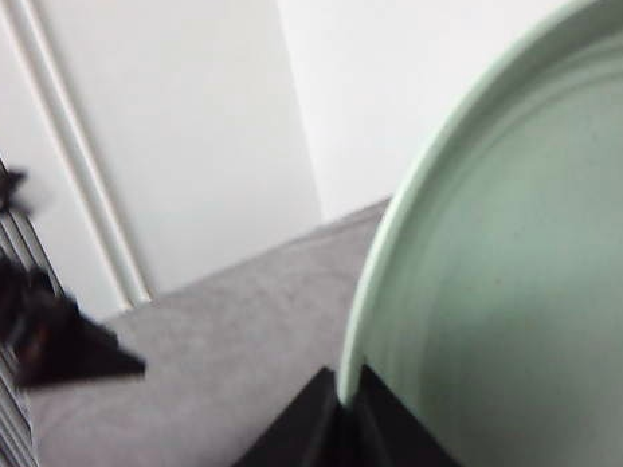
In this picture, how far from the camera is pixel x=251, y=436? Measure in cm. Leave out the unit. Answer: 61.5
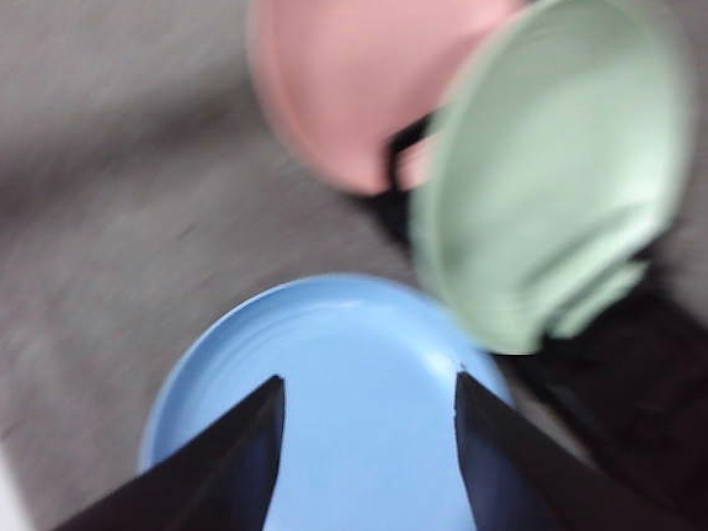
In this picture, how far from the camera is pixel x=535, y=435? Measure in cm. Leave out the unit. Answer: 9.1
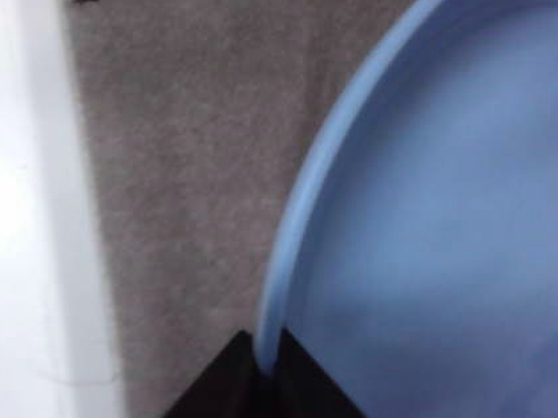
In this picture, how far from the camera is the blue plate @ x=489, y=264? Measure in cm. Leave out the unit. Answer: 17.5
